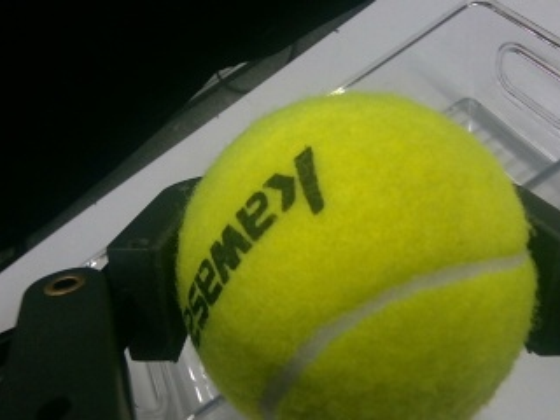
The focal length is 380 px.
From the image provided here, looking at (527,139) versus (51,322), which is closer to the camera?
(51,322)

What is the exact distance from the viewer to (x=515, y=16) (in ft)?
0.567

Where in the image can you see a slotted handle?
(546, 83)

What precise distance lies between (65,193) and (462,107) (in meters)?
1.367

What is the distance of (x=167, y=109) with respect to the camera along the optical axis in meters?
1.317

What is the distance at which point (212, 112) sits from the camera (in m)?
1.409

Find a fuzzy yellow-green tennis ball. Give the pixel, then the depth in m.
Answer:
(354, 263), 0.054 m

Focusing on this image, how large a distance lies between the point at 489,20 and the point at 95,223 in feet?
1.027

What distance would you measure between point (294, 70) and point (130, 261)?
0.284 meters

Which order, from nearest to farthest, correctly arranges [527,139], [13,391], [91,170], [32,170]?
[13,391]
[527,139]
[32,170]
[91,170]

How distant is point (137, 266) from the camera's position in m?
0.075

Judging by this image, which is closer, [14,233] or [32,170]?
[32,170]

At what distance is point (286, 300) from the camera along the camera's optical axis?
0.056 m

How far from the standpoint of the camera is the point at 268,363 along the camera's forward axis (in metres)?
0.059

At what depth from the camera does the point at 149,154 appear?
1404mm

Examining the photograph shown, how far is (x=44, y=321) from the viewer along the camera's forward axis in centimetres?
6.5

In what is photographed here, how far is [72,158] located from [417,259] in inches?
54.22

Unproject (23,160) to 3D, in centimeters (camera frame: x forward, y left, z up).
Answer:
(117.0, 74.6, 14.6)

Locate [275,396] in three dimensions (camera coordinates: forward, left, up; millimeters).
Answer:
(61, 1, -30)
